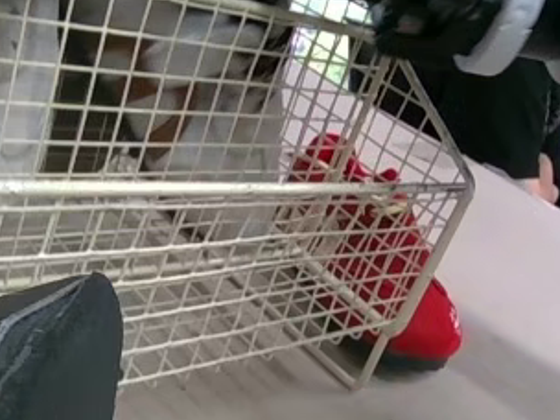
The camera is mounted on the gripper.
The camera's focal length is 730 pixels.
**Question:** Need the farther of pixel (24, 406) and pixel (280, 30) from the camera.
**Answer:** pixel (280, 30)

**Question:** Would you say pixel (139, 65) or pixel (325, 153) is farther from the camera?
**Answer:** pixel (325, 153)

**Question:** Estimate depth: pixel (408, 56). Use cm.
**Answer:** 25.4 centimetres

